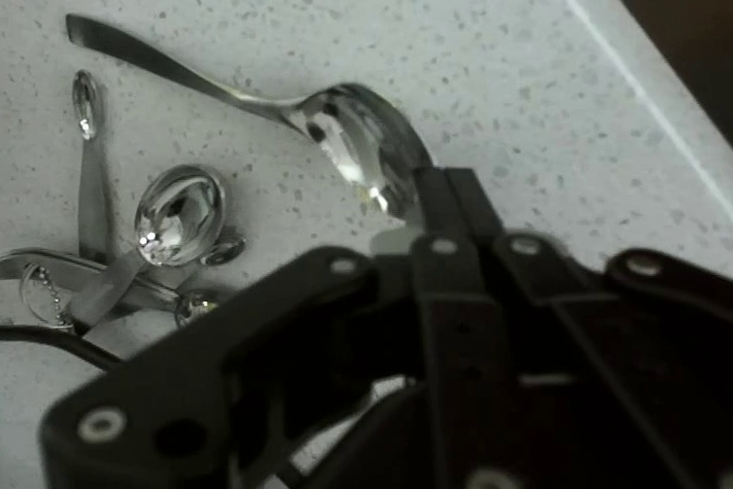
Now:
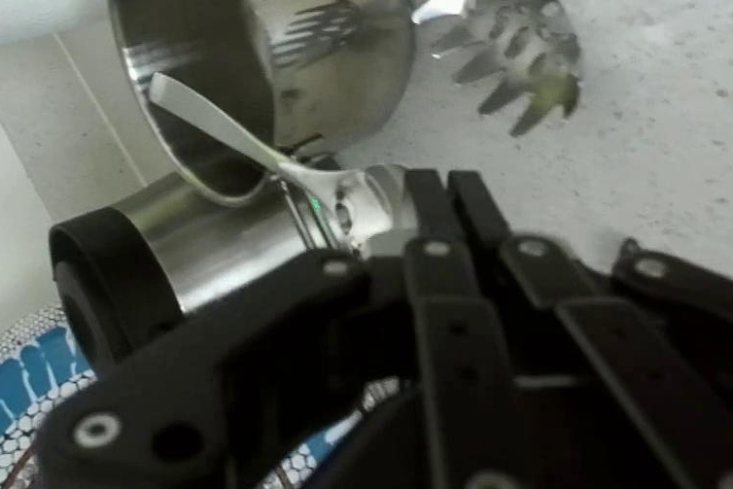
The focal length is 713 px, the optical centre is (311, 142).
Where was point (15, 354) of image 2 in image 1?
out of view
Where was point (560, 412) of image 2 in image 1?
on the gripper
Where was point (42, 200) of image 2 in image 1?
out of view
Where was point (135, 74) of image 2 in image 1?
out of view
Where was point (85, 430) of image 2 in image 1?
on the gripper
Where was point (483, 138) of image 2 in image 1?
out of view
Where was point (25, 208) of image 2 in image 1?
out of view
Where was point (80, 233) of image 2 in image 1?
out of view
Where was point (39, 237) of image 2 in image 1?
out of view
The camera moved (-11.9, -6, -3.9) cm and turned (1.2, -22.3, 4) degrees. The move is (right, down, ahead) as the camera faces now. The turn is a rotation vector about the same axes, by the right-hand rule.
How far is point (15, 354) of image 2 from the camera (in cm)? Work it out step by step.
Match in image 1: out of view, so can't triangulate
Depth ≈ 58.4 cm
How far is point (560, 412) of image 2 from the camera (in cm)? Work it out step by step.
Match in image 1: it moves with the camera, so can't triangulate
Depth ≈ 9.0 cm
